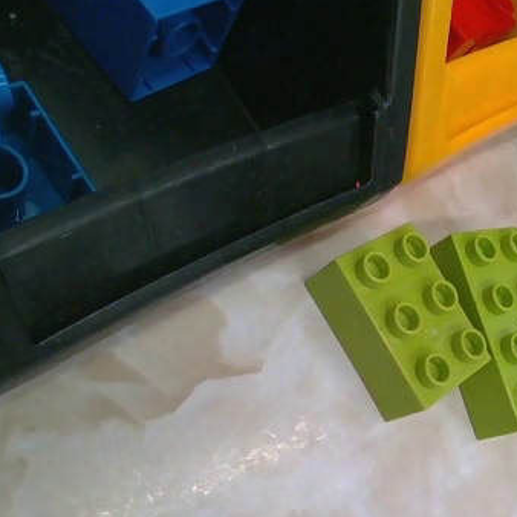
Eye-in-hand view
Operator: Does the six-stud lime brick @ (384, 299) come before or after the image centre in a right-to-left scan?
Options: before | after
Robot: before
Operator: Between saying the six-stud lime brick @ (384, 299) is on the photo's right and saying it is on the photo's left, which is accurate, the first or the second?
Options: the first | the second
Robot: the first
